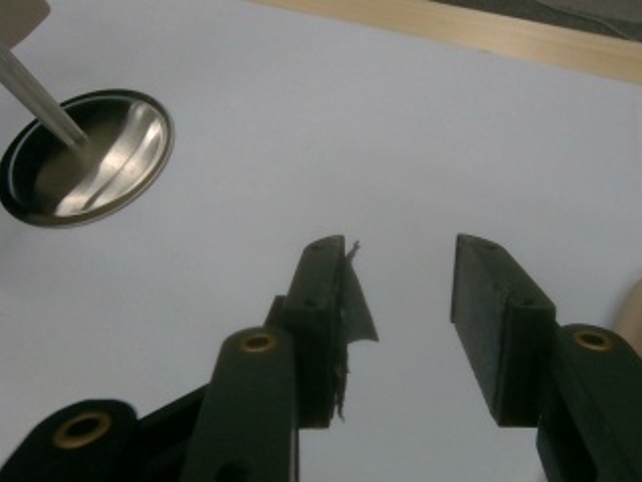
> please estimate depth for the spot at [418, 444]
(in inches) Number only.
9
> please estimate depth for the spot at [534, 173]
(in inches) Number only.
12
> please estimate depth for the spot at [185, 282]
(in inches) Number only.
12
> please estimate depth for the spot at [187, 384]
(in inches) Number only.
11
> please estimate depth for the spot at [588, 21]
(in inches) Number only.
52
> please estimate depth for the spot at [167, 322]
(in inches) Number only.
12
